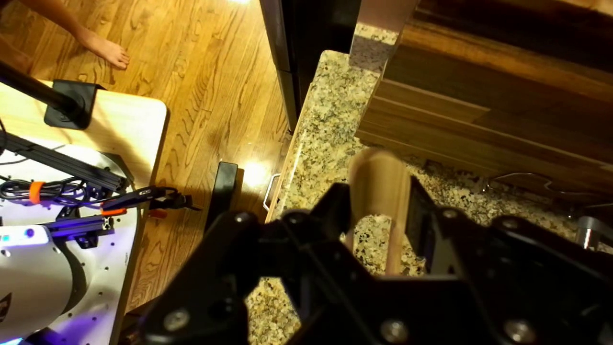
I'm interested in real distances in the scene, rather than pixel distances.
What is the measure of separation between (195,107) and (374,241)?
1.289 m

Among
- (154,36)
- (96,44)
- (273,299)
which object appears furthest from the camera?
(154,36)

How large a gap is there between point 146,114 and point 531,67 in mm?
589

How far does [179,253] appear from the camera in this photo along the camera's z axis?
4.915ft

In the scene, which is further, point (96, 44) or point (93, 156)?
point (96, 44)

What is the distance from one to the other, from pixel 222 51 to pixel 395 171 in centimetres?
167.2

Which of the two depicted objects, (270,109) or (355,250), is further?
(270,109)

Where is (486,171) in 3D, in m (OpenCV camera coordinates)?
(0.278, -0.002, 0.551)

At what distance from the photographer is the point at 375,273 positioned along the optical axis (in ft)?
1.873

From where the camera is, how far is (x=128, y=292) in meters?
0.600

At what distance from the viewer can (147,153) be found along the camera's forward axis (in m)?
0.623

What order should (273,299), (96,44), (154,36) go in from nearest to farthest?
1. (273,299)
2. (96,44)
3. (154,36)

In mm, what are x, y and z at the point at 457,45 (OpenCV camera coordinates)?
(117, -101, 277)

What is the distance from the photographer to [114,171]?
0.598m

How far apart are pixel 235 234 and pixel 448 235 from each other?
0.068m

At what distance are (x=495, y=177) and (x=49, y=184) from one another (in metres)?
0.733

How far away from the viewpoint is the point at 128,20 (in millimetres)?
1691

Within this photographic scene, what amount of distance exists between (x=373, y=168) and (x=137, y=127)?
22.99 inches

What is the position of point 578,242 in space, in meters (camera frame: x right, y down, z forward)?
(0.293, 0.075, 0.382)

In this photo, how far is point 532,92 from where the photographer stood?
291mm

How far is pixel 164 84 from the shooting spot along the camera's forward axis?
1.640 metres

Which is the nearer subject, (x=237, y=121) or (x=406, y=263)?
(x=406, y=263)

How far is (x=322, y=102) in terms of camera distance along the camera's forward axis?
24.28 inches
